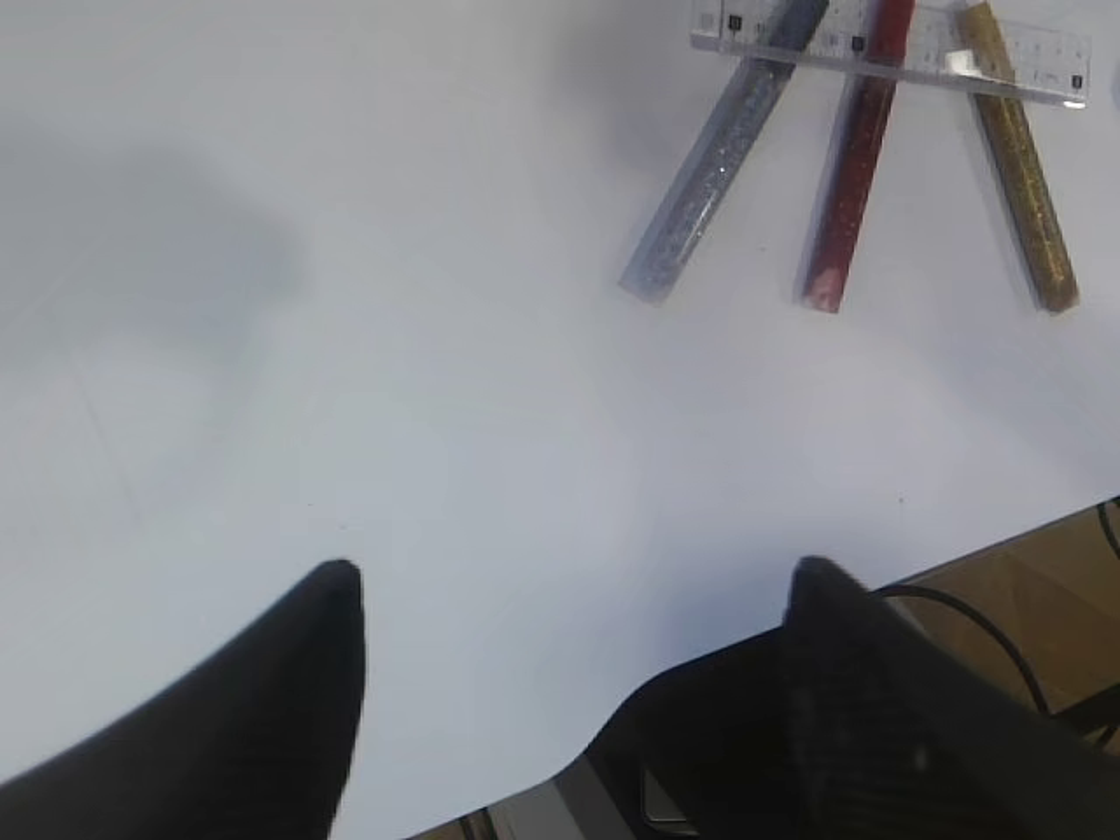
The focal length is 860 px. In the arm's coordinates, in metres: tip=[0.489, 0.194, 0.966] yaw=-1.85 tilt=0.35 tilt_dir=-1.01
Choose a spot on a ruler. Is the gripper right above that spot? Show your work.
Ruler: pixel (1047, 60)
Where the gripper would land: (439, 423)
Error right in the image: about 0.244 m
Error up in the image: about 0.142 m
Image right, in the arm's axes = (cos(yaw), sin(yaw)) = (cos(-1.85), sin(-1.85)) = (-0.276, -0.961)
Image up, in the arm's axes = (-sin(yaw), cos(yaw)) = (0.961, -0.276)
Move = error right * image right + error up * image up = 0.244 * (-0.276, -0.961) + 0.142 * (0.961, -0.276) = (0.069, -0.274) m
Goal = tip + move = (0.489, 0.194) + (0.069, -0.274) = (0.558, -0.080) m
Distance to move = sqrt(0.069^2 + (-0.274)^2) = 0.283 m
Lined up (within 0.02 m)? 0.283 >= 0.02, so no
